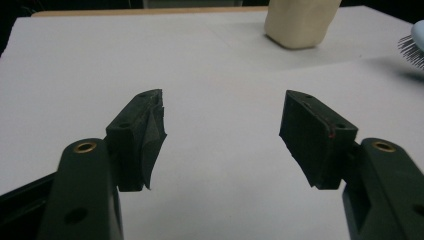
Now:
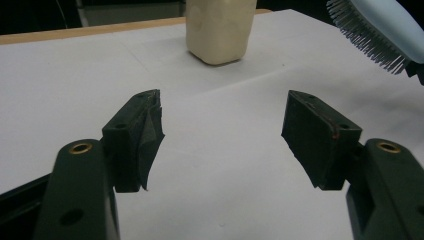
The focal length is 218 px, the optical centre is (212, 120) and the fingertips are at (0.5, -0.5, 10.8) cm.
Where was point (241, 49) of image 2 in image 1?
[320, 36]
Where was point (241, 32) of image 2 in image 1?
[324, 20]
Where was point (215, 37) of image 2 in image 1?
[299, 20]
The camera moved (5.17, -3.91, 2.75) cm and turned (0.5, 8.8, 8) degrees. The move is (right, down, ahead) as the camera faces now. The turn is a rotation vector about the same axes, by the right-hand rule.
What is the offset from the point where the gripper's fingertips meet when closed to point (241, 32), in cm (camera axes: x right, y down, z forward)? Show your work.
Match in image 1: (324, 20)
Lens distortion: small
Without the rotation = (324, 20) rotated by (-0.5, -8.8, -8) degrees = (271, 17)
Disparity in x = 271 − 241 = 30 px
Pixels from centre = 271 − 212 = 59 px
Depth = (focal length × move right − pixels from centre × move ahead) ÷ disparity = (218 × 5.17 − 59 × 2.75) ÷ 30 = (1127.06 − 162.25) ÷ 30 = 964.81 ÷ 30 = 32.2 cm
Right of the camera = (x − centre x) × depth ÷ focal length = (241 − 212) × 32.2 ÷ 218 = 4.3 cm
Down from the camera = (y − centre y) × depth ÷ focal length = (32 − 120) × 32.2 ÷ 218 = -13.0 cm
Offset = (right, down, depth) − fingertips = (4.3, -13.0, 32.2) − (0.5, -0.5, 10.8) = (3.8, -12.5, 21.4) cm
Is that point where the fingertips would close? no
